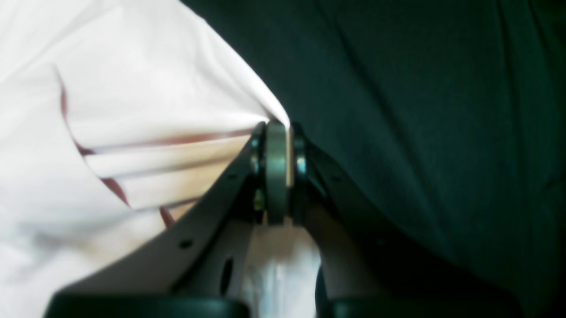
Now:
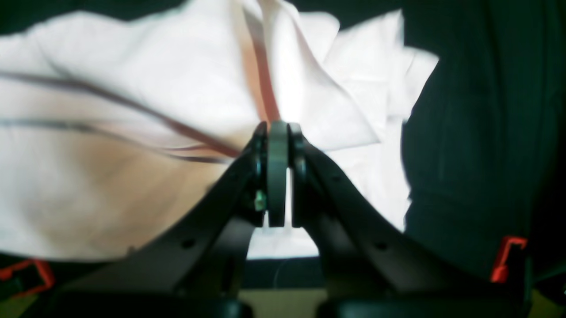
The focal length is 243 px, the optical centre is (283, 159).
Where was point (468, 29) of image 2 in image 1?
[367, 142]
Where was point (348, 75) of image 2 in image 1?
hidden
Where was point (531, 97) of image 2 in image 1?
[499, 203]
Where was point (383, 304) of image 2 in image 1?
on the gripper
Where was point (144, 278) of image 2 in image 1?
on the gripper
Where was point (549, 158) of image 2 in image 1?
[559, 280]
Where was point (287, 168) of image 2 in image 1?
moved
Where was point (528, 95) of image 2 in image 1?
[493, 201]
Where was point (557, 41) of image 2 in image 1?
[515, 114]
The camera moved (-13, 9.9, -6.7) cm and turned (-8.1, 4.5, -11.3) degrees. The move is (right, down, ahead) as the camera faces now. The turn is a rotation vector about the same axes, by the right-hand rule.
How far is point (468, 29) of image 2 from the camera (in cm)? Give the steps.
Match in image 1: (367, 142)
Lens distortion: small
With the camera's turn undone = (367, 142) rotated by (8.1, -4.5, 11.3) degrees = (352, 123)
Disparity in x = 352 − 468 = -116 px
Pixels from centre = 352 − 283 = 69 px
Depth = (focal length × move right − pixels from centre × move ahead) ÷ disparity = (243 × (-13) − 69 × (-6.7)) ÷ (-116) = (-3159 − (-462.3)) ÷ (-116) = -2696.7 ÷ (-116) = 23.2 cm
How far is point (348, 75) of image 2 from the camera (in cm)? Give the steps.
Match in image 1: hidden, so can't triangulate
Depth by eye ≈ 19.2 cm
